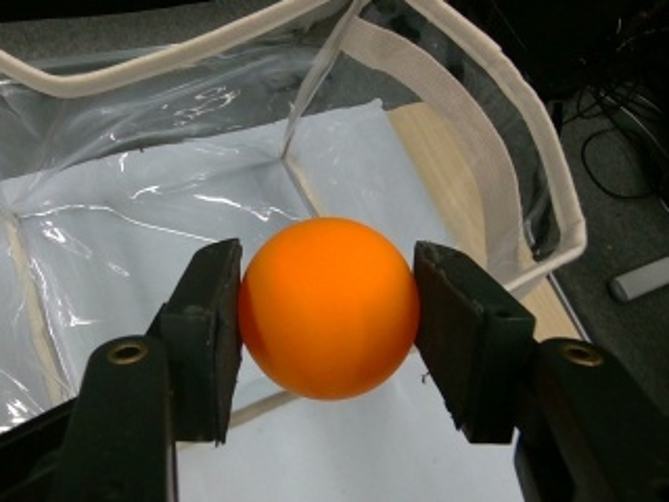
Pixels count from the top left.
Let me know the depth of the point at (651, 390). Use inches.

48.9

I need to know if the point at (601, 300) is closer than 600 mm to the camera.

no

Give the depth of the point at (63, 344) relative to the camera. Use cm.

30.6

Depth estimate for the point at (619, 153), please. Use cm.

155.4

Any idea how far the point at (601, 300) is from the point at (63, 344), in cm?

135.8

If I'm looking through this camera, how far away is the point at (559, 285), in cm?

128.5

